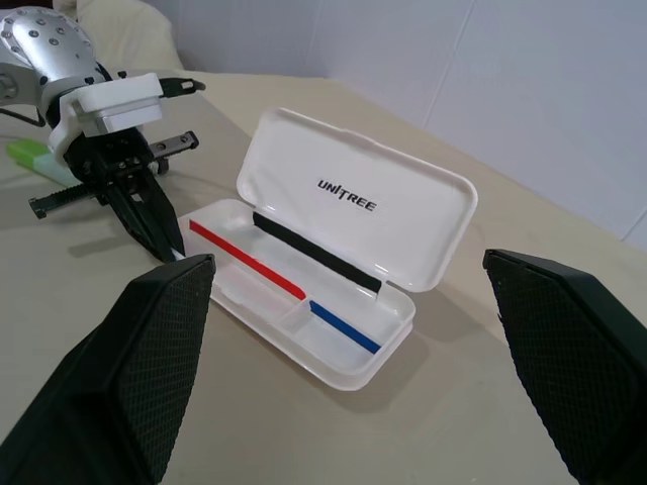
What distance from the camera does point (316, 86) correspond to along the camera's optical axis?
33.93 inches

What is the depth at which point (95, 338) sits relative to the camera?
6.2cm

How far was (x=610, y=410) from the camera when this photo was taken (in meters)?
0.061

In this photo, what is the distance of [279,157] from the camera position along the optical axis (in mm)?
327

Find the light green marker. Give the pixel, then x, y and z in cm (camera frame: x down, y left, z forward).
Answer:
(31, 156), at (-8.0, 26.2, 36.1)

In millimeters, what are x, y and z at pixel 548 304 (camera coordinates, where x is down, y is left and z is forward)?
(12, -44, 75)

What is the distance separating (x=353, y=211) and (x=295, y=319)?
9.0 centimetres

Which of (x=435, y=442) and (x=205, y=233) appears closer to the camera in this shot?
(x=435, y=442)

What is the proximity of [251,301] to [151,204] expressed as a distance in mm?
104

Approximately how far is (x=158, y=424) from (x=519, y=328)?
0.073 meters

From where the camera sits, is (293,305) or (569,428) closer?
(569,428)

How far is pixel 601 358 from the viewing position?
63 mm

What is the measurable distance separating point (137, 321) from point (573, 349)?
0.074 m

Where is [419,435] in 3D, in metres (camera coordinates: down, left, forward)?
(0.114, -0.060, 0.234)

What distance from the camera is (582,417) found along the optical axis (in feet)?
0.217

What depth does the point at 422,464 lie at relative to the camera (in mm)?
221

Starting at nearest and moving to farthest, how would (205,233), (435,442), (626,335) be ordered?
(626,335) → (435,442) → (205,233)

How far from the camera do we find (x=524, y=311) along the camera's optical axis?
0.271 feet
